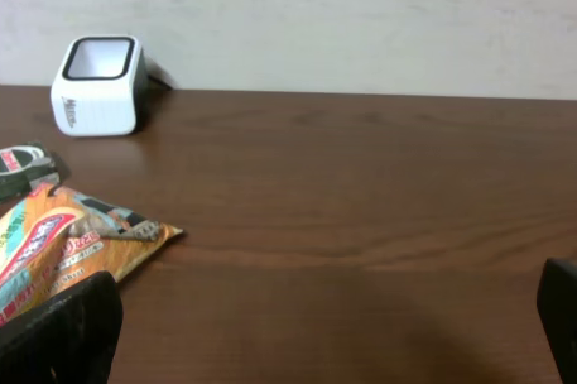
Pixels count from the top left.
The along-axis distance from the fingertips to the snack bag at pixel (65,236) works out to 15.7 cm.
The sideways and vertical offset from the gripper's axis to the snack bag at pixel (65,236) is 17.6 cm left and 9.6 cm down.
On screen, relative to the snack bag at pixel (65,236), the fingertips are lower.
